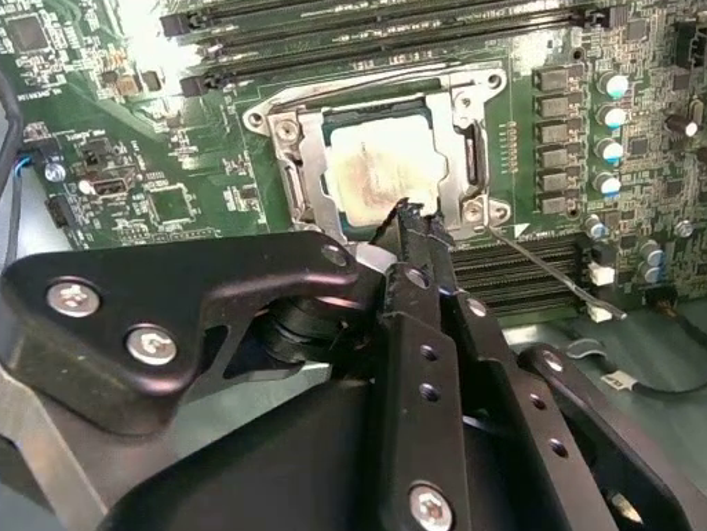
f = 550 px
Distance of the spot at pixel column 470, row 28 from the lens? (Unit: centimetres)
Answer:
About 19.8 cm.
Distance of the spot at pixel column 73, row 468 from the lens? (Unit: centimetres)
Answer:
About 6.4 cm.
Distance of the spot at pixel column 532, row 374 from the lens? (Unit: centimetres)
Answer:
About 10.1 cm.
